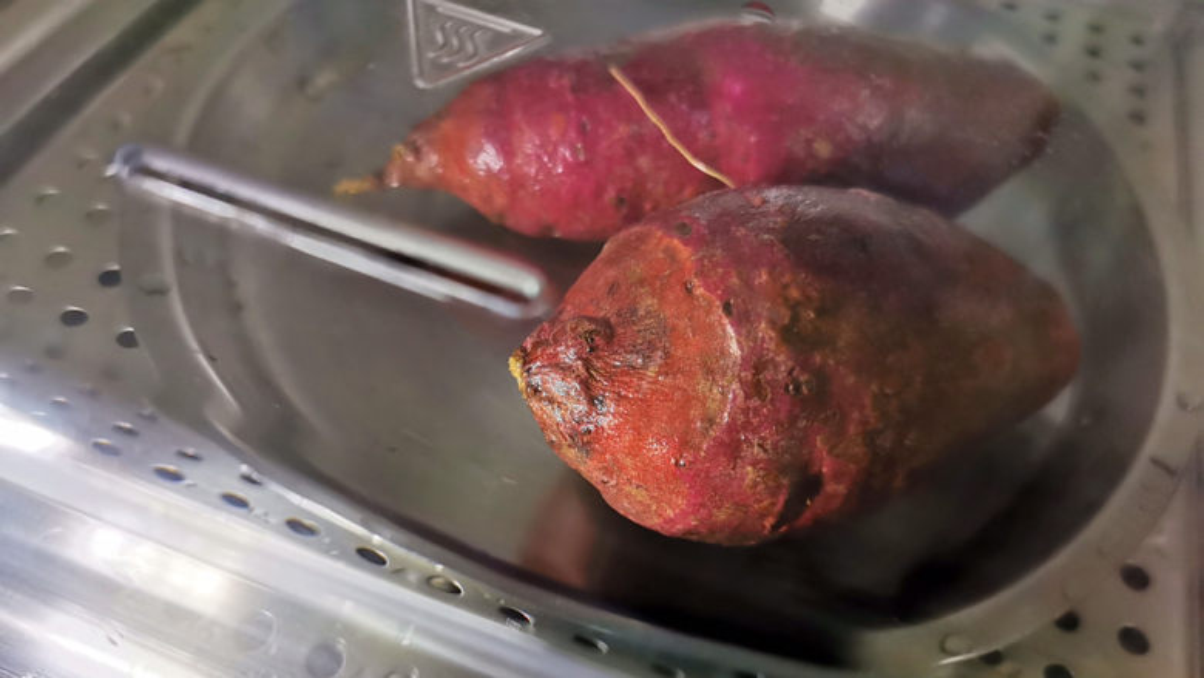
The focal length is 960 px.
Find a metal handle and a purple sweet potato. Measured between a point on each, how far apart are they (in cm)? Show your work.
Metal handle: pixel (341, 232), depth ≈ 23.4 cm
Purple sweet potato: pixel (729, 125), depth ≈ 22.2 cm
Gap across the image ≈ 9.6 cm
Depth gap = 23.4 - 22.2 = 1.2 cm
Total distance = √(gap across the image² + depth gap²) = √(9.6² + 1.2²) = 9.7 cm
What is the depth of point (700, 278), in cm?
17.9
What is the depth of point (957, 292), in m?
0.189
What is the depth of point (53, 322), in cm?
21.5
